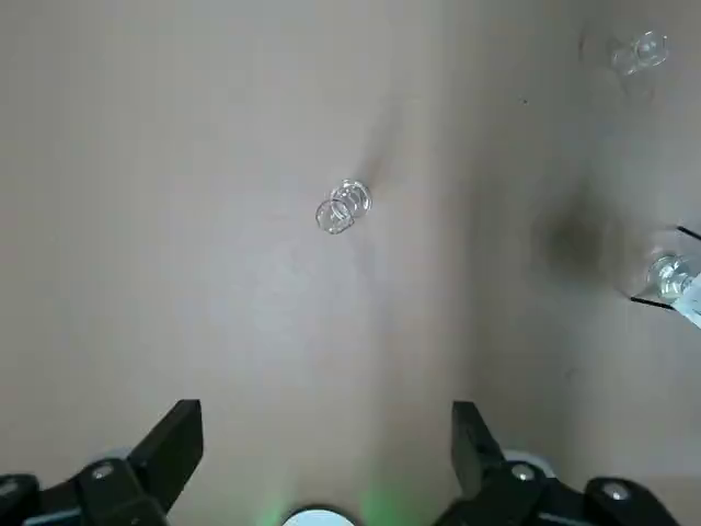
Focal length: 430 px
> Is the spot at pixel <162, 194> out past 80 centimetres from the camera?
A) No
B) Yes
A
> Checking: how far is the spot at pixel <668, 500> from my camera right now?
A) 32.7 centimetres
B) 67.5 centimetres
B
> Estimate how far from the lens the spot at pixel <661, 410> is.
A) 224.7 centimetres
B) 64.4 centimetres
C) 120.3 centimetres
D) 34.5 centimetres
B
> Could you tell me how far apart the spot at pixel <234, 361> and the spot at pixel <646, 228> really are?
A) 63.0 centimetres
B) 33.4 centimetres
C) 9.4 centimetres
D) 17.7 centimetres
A
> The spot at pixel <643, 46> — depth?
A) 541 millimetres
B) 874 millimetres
A
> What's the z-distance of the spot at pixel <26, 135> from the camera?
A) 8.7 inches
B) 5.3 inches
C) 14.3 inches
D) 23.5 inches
D
